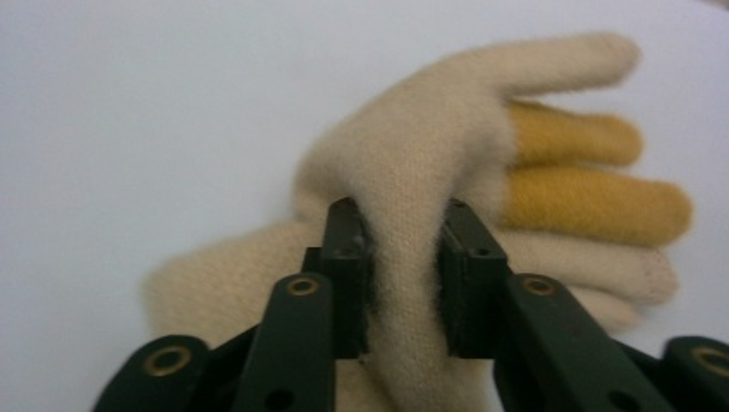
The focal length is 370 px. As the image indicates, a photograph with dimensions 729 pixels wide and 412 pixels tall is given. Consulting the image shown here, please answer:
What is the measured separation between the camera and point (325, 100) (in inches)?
6.59

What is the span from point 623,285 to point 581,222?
2.5 centimetres

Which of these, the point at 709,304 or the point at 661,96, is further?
the point at 661,96

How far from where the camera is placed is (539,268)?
0.112 metres

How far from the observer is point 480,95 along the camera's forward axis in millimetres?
108

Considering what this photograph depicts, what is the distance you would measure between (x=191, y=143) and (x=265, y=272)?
77mm

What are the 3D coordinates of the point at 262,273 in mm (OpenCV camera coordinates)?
(-30, 20, 110)

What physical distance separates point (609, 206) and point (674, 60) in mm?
132

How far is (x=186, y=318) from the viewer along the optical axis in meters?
0.099

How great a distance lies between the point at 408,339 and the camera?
0.087 metres

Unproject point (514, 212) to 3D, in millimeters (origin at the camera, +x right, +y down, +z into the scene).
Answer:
(47, 2, 114)

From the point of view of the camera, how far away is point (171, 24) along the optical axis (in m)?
0.192

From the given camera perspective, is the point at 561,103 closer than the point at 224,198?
No

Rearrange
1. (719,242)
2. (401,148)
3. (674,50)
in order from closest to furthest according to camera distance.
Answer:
(401,148)
(719,242)
(674,50)

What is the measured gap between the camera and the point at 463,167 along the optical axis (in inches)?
4.04

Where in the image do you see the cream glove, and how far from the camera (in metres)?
(413,172), 0.092 metres

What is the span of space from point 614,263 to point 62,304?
18.0 cm

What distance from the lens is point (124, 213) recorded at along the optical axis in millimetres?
139
